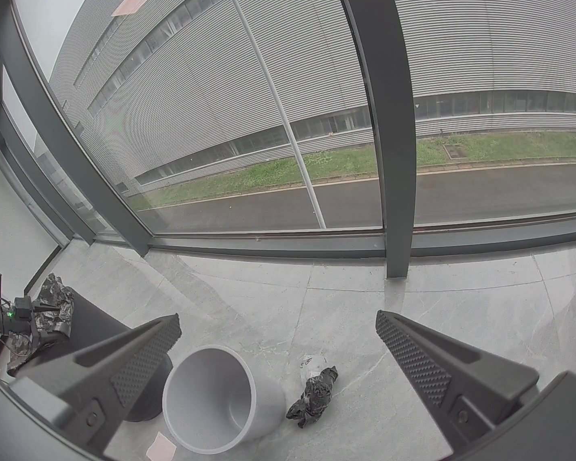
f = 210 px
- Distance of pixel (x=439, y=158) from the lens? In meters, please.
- It's about 0.465m away.
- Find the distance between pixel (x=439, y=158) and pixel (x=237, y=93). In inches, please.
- I get 21.9in.
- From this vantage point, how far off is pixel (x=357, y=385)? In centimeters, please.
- The depth is 44.8cm.
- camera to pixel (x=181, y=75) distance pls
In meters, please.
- Its depth is about 0.439m.
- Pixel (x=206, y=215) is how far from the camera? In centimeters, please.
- Maybe 87.1cm.
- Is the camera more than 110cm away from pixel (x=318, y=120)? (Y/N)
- N
